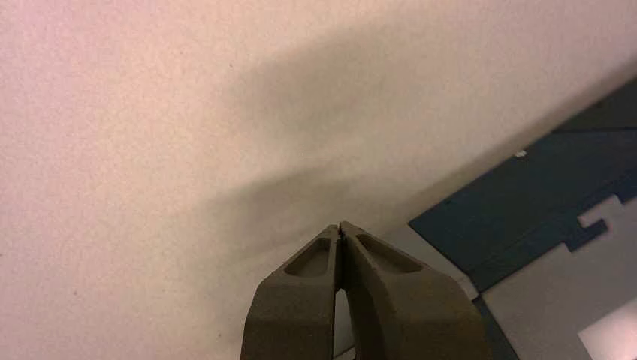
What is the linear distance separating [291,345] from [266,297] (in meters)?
0.013

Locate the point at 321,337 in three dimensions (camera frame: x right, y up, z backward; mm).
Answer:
(1, -33, -68)

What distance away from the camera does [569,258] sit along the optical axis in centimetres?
12.5

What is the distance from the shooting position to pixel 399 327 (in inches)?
2.74

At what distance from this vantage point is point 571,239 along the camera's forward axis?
125 mm

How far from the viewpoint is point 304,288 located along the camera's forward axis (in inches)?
3.22

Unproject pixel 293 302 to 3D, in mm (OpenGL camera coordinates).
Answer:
(-6, -28, -75)

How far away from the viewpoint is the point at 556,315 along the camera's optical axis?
0.418ft

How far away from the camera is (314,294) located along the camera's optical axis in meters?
0.079

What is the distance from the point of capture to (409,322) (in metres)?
0.070

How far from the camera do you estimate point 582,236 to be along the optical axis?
125 millimetres
